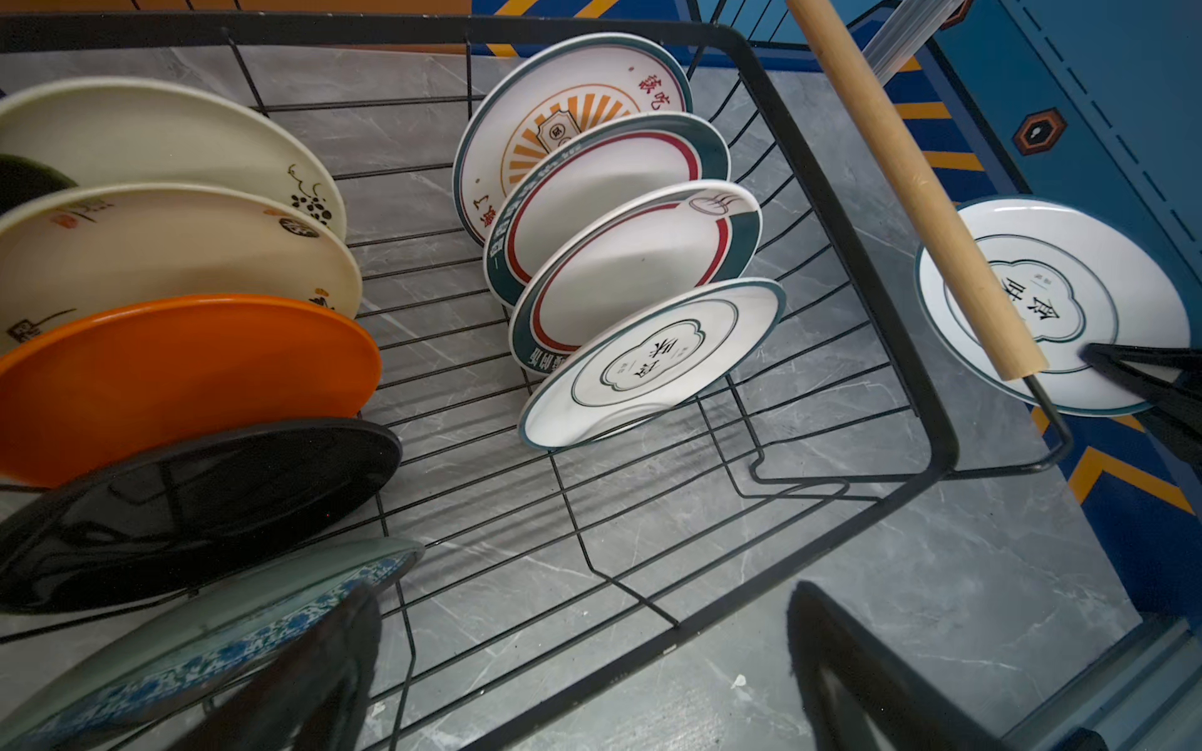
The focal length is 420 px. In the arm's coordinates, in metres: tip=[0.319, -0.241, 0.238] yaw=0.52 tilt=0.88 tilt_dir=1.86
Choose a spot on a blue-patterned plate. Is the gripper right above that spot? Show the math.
Blue-patterned plate: at (215, 637)
Where the gripper would land: (493, 571)
Error right in the image ≈ -0.118 m
Error up in the image ≈ -0.018 m
Image right, in the arm's axes = (cos(yaw), sin(yaw)) = (cos(0.52), sin(0.52)) = (0.868, 0.497)
Image up, in the arm's axes = (-sin(yaw), cos(yaw)) = (-0.497, 0.868)
Move = error right · image right + error up · image up = -0.118 · (0.868, 0.497) + (-0.018) · (-0.497, 0.868) = (-0.093, -0.074) m
Target = tip + move = (0.319, -0.241) + (-0.093, -0.074) = (0.226, -0.315) m
Length of the move = √((-0.093)² + (-0.074)²) = 0.119 m
Lined up (within 0.02 m)? 0.119 ≥ 0.02, so no
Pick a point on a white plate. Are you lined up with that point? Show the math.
White plate: at (595, 79)
Where the gripper would land: (493, 571)
Error right in the image ≈ 0.027 m
Error up in the image ≈ 0.256 m
Image right, in the arm's axes = (cos(yaw), sin(yaw)) = (cos(0.52), sin(0.52)) = (0.868, 0.497)
Image up, in the arm's axes = (-sin(yaw), cos(yaw)) = (-0.497, 0.868)
Move = error right · image right + error up · image up = 0.027 · (0.868, 0.497) + 0.256 · (-0.497, 0.868) = (-0.104, 0.236) m
Target = tip + move = (0.319, -0.241) + (-0.104, 0.236) = (0.215, -0.005) m
Length of the move = √((-0.104)² + 0.236²) = 0.258 m
Lined up (within 0.02 m)? 0.258 ≥ 0.02, so no
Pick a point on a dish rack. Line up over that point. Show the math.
Dish rack: at (724, 447)
Where the gripper would land: (493, 571)
Error right in the image ≈ 0.192 m
Error up in the image ≈ 0.090 m
Image right, in the arm's axes = (cos(yaw), sin(yaw)) = (cos(0.52), sin(0.52)) = (0.868, 0.497)
Image up, in the arm's axes = (-sin(yaw), cos(yaw)) = (-0.497, 0.868)
Move = error right · image right + error up · image up = 0.192 · (0.868, 0.497) + 0.090 · (-0.497, 0.868) = (0.122, 0.174) m
Target = tip + move = (0.319, -0.241) + (0.122, 0.174) = (0.441, -0.067) m
Length of the move = √(0.122² + 0.174²) = 0.213 m
Lined up to begin with (within 0.02 m)? 0.213 ≥ 0.02, so no
